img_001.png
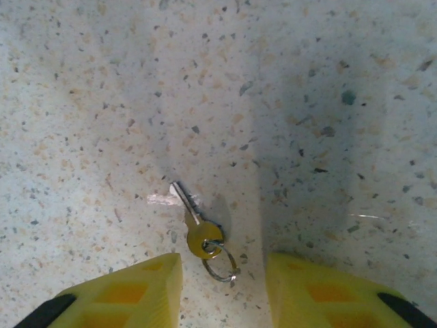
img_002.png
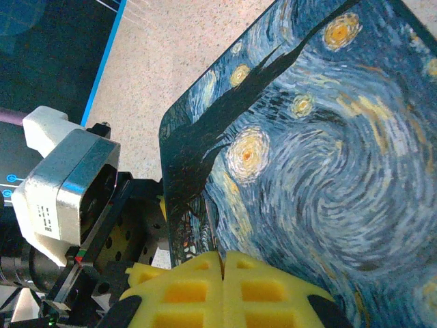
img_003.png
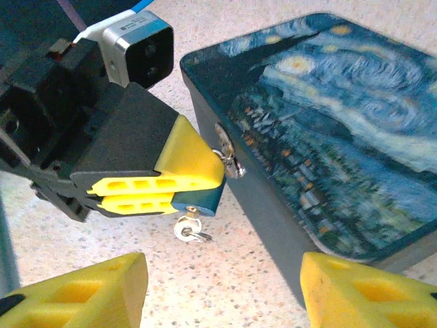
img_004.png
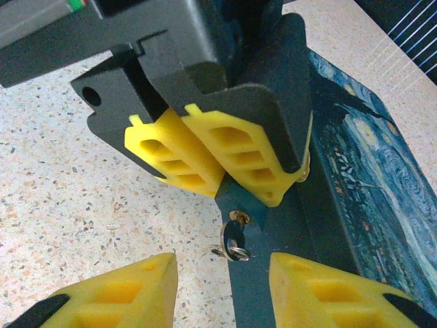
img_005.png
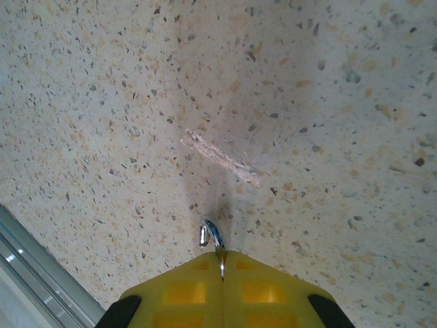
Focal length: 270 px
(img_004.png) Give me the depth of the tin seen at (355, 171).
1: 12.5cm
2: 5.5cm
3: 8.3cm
1

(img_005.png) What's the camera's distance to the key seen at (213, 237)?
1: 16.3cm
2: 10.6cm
2

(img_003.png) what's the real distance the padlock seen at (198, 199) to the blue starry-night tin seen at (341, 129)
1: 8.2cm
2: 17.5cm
1

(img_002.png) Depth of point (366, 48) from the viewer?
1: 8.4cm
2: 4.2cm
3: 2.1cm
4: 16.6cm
1

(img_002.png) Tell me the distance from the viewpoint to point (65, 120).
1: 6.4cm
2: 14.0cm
2

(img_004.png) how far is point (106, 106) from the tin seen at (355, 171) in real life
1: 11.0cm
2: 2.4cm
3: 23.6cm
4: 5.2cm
1

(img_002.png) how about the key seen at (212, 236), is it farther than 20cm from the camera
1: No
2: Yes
1

